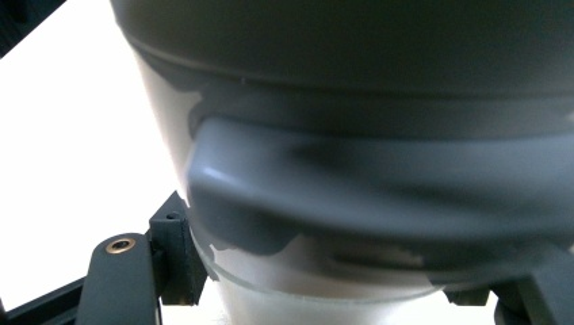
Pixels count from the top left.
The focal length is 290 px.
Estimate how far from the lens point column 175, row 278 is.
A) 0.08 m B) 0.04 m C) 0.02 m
A
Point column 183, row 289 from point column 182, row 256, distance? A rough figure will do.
0.01 m
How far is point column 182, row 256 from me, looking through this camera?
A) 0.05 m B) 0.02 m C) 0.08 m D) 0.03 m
C
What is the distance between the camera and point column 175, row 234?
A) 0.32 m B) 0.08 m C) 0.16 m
B
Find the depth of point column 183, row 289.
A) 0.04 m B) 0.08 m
B
